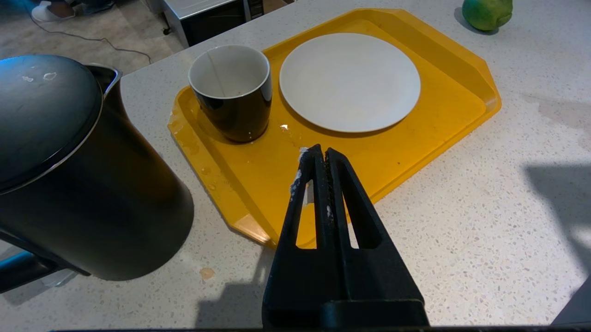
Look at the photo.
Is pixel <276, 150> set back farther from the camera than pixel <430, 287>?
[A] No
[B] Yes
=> [B] Yes
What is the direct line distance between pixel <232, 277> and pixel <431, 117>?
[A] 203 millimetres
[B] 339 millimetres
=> [B] 339 millimetres
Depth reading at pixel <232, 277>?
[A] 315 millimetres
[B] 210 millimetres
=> [A] 315 millimetres
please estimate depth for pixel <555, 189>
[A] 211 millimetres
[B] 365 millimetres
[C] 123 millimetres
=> [B] 365 millimetres
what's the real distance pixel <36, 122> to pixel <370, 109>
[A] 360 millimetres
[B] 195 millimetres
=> [A] 360 millimetres
